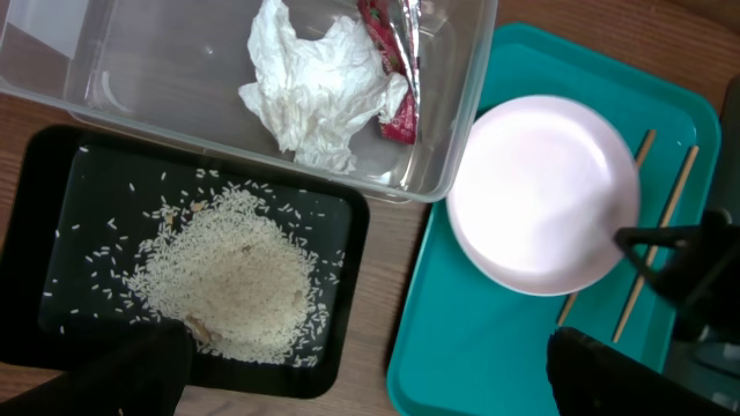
[request] Guess how far the point at x=675, y=231 is from the lens. In centimeters, please. No need to be exact.
[reply] roughly 31 centimetres
[request] The point at x=248, y=68: more than 50 centimetres from the lens or not? (yes/no)
[reply] no
[request] Of the point at x=315, y=130 and the point at x=517, y=325, which is a longer way from the camera?
[reply] the point at x=517, y=325
[request] Check if the point at x=411, y=39 is closer to camera than the point at x=500, y=268. (yes/no)
[reply] yes
[request] If you measured straight from the point at x=241, y=342 to the point at x=517, y=325 with a ruler, what would you get (centimeters)? No need to be exact.
[reply] roughly 28 centimetres
